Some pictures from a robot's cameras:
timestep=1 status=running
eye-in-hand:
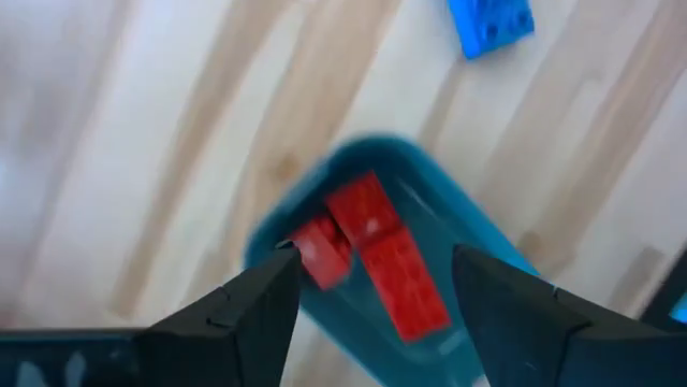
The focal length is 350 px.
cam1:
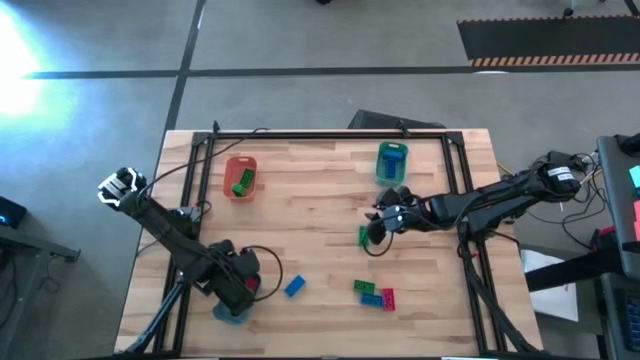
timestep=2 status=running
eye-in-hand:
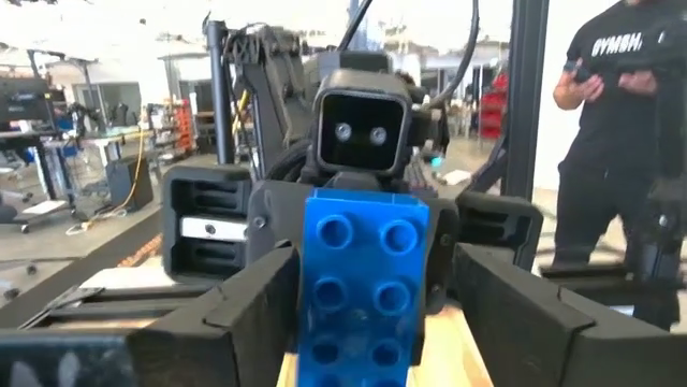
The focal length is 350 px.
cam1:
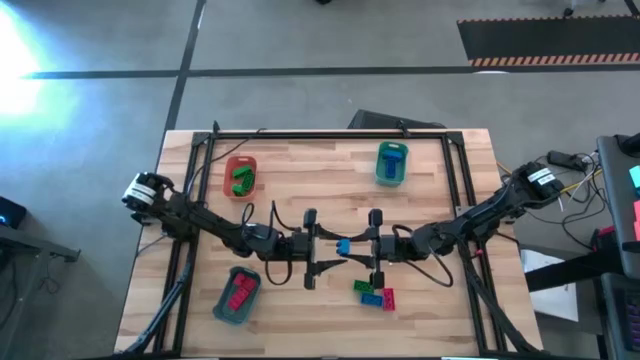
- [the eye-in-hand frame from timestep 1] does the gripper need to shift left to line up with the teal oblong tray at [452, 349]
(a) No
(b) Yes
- (a)
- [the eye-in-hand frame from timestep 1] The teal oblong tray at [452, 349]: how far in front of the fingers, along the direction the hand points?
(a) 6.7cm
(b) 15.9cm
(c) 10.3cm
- (a)
